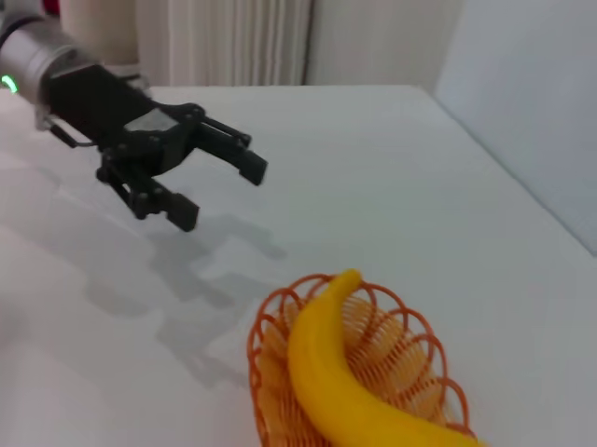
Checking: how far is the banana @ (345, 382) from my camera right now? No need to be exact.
33 cm, roughly.
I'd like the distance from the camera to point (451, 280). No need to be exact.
About 47 cm from the camera.
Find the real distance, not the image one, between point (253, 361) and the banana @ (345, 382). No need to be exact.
About 6 cm apart.
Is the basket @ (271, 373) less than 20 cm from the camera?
No.
